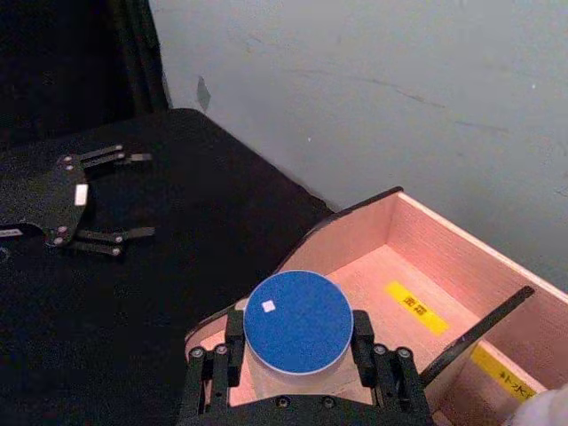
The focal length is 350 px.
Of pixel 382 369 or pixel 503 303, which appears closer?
pixel 382 369

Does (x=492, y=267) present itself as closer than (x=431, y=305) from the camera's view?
Yes

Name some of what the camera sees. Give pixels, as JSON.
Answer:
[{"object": "lid", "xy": [299, 322]}]

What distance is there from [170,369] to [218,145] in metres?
0.419

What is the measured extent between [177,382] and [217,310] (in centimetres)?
7.8

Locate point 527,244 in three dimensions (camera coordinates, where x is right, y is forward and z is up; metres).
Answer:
(0.201, 0.283, -0.026)

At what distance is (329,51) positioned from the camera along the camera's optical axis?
1.246 ft

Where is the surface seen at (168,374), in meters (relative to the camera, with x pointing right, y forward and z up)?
(-0.099, 0.301, -0.140)

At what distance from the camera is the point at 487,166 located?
11.21 inches

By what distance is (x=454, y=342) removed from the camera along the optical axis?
0.178 metres

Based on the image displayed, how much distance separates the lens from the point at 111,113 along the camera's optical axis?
2.738 ft

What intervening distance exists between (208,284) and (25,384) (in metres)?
0.176

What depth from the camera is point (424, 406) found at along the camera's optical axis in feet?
0.366

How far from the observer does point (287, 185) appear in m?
0.528

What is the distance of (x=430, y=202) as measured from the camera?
1.140 ft

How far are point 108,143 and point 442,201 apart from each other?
590mm

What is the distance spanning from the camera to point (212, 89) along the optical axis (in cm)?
66.7

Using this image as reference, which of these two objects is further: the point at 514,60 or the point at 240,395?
the point at 514,60
